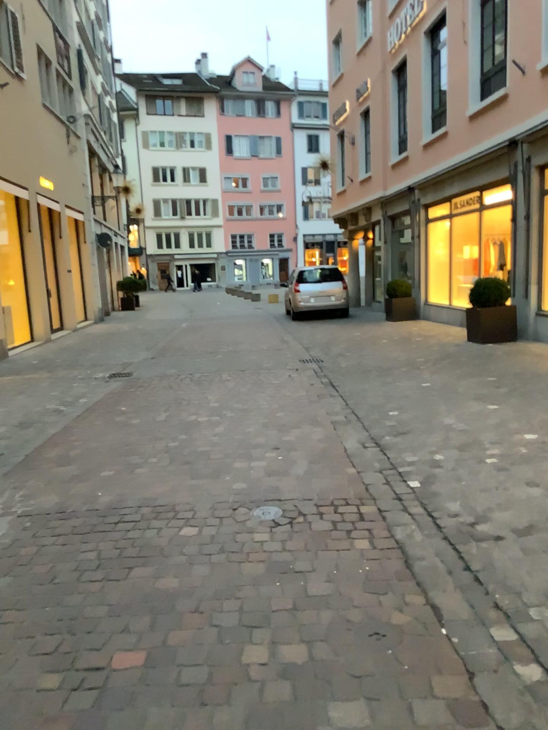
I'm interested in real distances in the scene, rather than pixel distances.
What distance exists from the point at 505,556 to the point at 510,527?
12.4 inches

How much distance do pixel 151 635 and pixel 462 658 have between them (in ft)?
3.65

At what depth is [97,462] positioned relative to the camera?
4.40 meters

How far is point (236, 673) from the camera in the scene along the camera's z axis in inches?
78.8

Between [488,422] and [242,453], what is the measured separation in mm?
2019

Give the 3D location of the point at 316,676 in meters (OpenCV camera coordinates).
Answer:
(0.14, 1.05, 1.97)

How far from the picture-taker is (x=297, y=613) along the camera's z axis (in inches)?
92.5

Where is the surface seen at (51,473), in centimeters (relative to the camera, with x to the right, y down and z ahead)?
(-155, 82, 423)

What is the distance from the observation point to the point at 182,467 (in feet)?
13.8

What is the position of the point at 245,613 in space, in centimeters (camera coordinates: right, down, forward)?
(-11, 100, 236)

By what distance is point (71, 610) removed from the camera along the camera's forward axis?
2.44 meters

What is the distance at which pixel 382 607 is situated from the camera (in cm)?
237

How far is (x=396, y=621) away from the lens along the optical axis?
227 cm

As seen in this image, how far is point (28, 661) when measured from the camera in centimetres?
212

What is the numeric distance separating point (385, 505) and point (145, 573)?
4.63ft

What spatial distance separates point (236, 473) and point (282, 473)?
308 mm

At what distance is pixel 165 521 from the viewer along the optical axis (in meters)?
3.29
